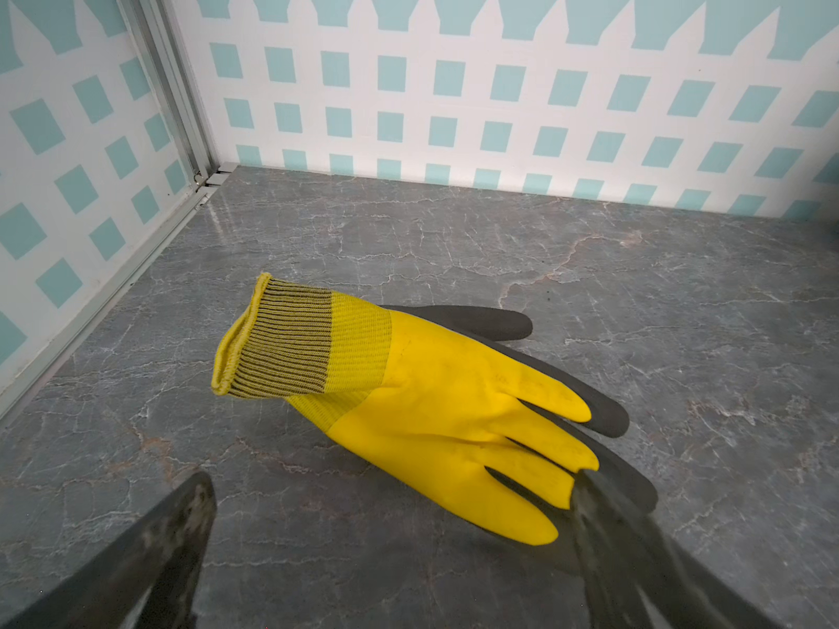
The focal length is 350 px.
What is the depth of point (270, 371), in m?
0.178
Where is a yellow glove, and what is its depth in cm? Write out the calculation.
Position in the image: (408, 391)
Edge pixels: (378, 466), (447, 329)
Apparent size = √((447 - 378)² + (466 - 329)²) = 153 px
Physical size ≈ 7.6 cm
Depth = focal length × physical size / apparent size = 350 × 7.6 / 153 = 17.4 cm
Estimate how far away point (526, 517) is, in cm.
15.6
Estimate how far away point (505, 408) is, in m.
0.181
